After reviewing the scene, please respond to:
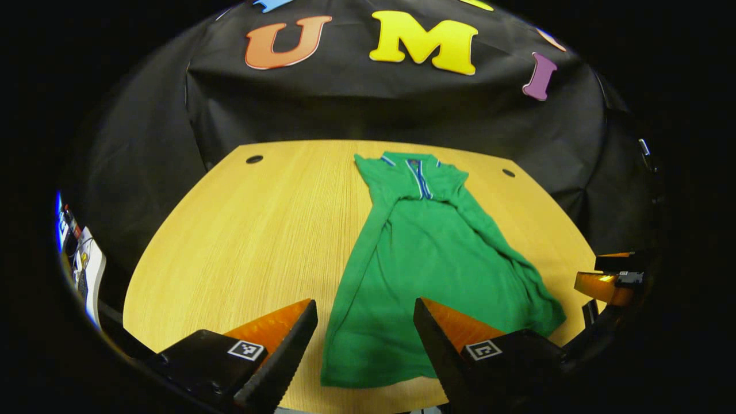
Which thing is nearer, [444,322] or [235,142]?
[444,322]

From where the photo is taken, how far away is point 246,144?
0.531 metres

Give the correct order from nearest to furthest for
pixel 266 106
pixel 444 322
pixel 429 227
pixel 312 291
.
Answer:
pixel 444 322 < pixel 312 291 < pixel 429 227 < pixel 266 106

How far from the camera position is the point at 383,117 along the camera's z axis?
0.514 metres

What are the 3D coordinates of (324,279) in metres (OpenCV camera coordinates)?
(-0.054, 0.101, 0.215)

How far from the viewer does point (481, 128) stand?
51.8 centimetres

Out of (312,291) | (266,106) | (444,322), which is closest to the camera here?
(444,322)

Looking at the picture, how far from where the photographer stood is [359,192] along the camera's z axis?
1.134 ft

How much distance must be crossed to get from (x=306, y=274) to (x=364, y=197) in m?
0.185

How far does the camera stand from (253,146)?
0.518 meters

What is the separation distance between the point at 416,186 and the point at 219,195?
0.431 m

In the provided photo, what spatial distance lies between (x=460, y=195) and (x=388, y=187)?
0.490ft

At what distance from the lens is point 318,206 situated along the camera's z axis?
1.024 ft

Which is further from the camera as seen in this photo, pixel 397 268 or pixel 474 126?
pixel 474 126

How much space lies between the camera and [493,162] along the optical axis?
500 millimetres

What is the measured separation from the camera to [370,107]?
1.610ft

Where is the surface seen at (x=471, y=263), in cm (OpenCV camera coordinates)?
(15.3, 8.8, 22.7)

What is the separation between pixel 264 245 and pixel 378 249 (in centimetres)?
17.0

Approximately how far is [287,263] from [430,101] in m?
0.608

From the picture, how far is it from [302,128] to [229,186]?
0.323 m

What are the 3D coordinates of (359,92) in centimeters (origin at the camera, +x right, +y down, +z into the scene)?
(-2.1, -40.2, 45.0)

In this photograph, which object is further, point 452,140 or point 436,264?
point 452,140

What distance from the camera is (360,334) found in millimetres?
162
